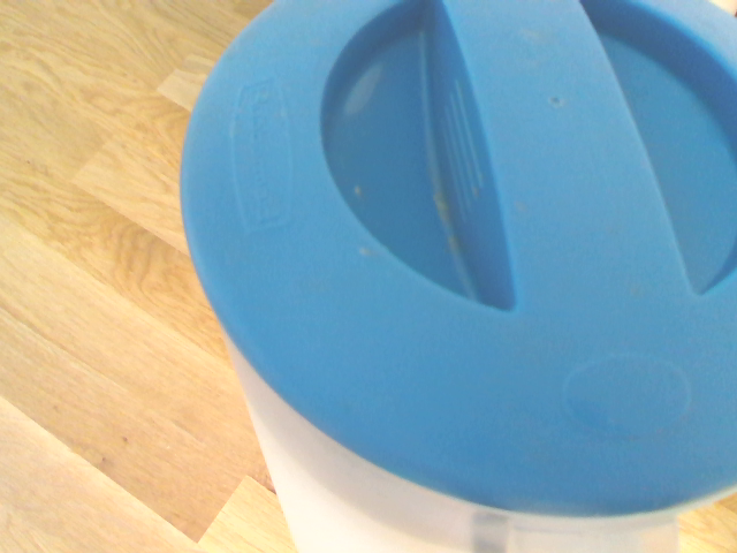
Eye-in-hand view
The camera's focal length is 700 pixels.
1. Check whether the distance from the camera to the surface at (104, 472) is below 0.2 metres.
No.
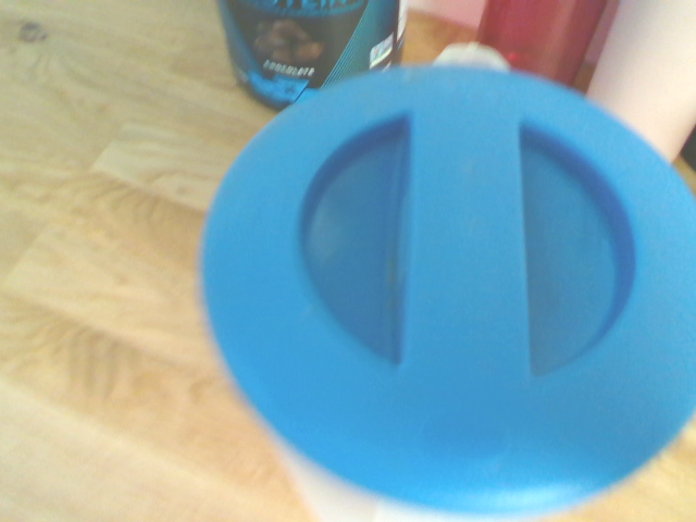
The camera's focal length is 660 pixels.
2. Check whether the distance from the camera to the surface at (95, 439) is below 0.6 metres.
Yes.
